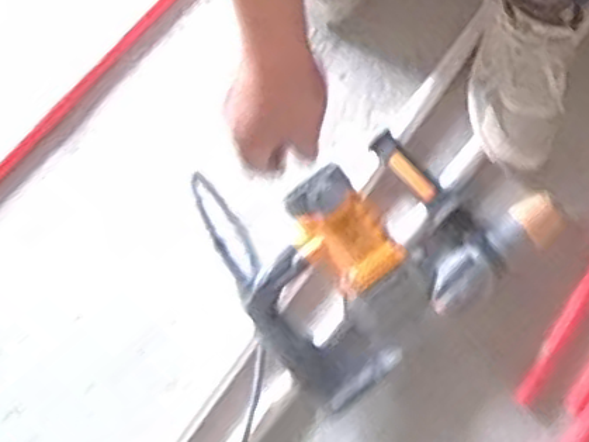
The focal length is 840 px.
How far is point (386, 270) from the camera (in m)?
0.883
